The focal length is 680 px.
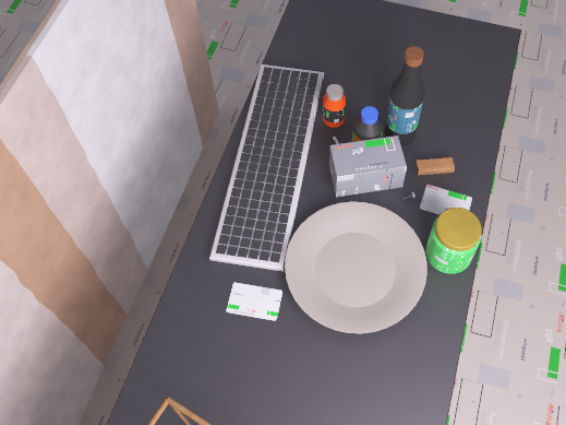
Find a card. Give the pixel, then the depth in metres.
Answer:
(443,200), 1.235 metres

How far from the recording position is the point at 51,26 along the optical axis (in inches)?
44.66

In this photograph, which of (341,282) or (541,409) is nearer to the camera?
(341,282)

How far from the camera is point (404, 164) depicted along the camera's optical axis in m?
1.19

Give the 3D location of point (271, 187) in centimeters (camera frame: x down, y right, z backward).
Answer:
(-4.6, -2.1, -124.5)

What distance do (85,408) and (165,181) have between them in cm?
58.6

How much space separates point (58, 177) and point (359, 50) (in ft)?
2.12

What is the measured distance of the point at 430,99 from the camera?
52.83 inches

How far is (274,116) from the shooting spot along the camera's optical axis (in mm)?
1319

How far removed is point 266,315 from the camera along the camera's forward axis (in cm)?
115.1

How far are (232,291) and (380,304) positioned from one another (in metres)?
0.25

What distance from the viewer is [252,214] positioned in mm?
1221

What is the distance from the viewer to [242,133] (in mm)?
1308

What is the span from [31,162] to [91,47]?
0.25 meters

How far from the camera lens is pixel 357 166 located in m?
1.19

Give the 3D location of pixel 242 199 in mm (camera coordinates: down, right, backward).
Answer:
(-24, -72, -1236)

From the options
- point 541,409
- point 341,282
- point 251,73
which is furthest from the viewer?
point 251,73

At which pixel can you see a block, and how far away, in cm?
(434, 166), 125.3 cm

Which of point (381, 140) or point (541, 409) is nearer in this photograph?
point (381, 140)

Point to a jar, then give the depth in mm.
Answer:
(454, 240), 1084 mm
